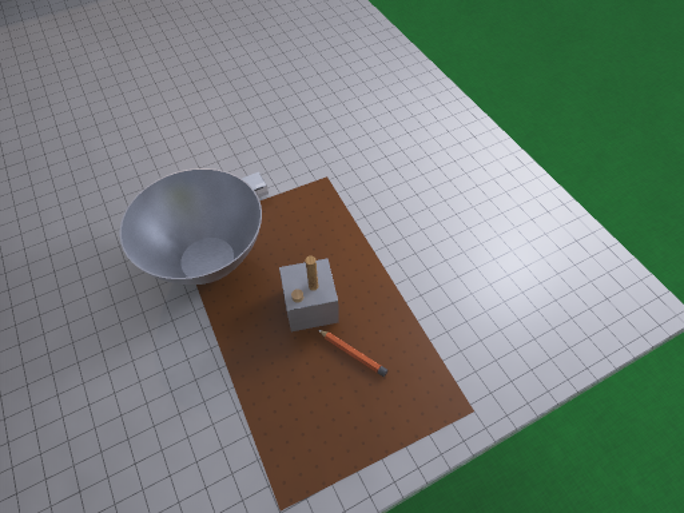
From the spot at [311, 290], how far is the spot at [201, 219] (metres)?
0.222

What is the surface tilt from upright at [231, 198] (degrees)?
28

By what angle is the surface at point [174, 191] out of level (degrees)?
65

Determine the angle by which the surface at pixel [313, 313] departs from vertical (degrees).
0

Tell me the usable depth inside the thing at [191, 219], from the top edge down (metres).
0.092

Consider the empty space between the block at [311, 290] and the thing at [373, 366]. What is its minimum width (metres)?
0.008

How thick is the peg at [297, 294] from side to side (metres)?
0.015

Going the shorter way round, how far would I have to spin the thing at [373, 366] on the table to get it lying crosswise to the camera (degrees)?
35

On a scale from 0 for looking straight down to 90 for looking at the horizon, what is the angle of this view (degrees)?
34

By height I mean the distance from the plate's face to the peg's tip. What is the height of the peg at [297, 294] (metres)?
0.009

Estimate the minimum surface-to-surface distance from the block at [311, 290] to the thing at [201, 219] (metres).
0.044

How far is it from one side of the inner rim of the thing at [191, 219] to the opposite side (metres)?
0.180

